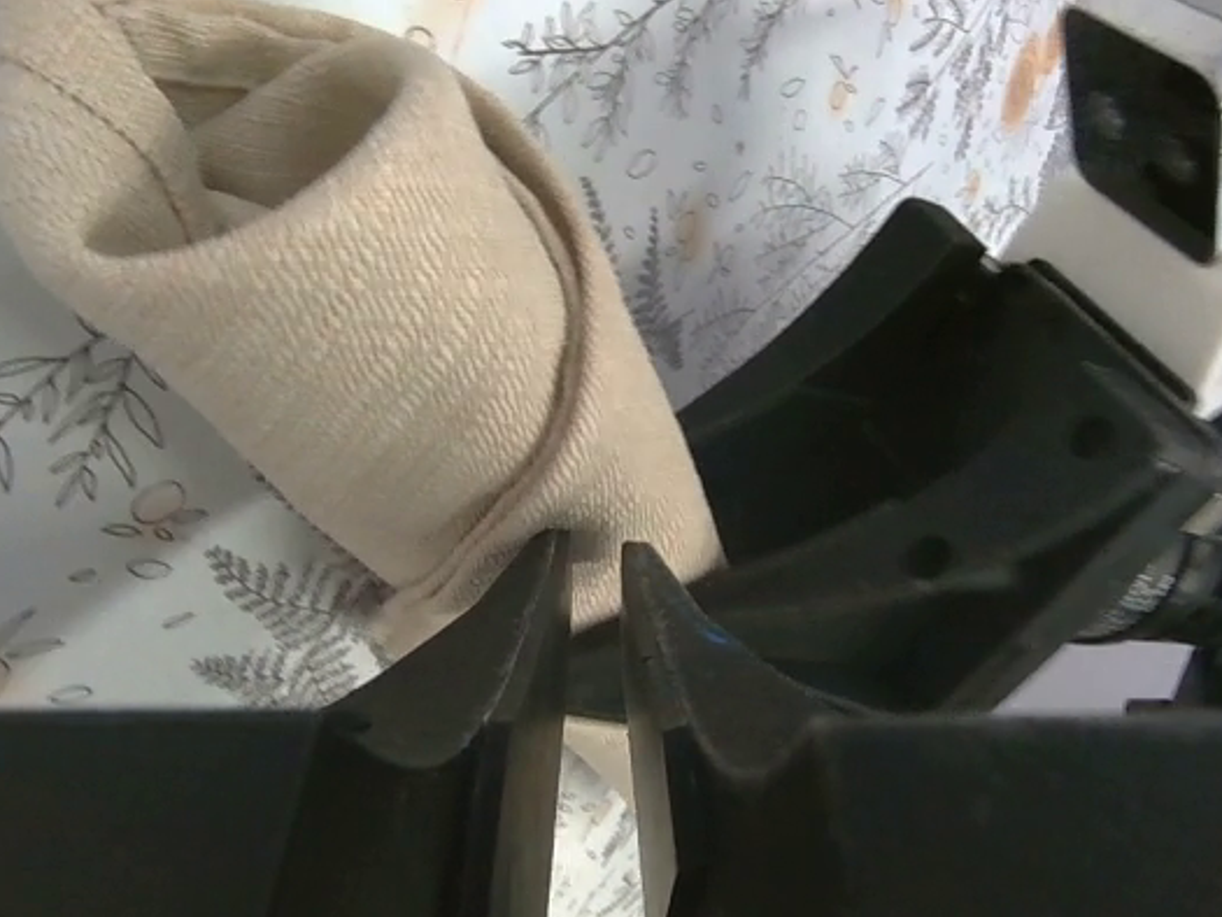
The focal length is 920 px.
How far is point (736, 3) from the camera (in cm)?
21.1
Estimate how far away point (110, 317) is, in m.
0.104
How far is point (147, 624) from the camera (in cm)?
14.4
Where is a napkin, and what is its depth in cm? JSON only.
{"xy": [340, 275], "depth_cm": 10.5}
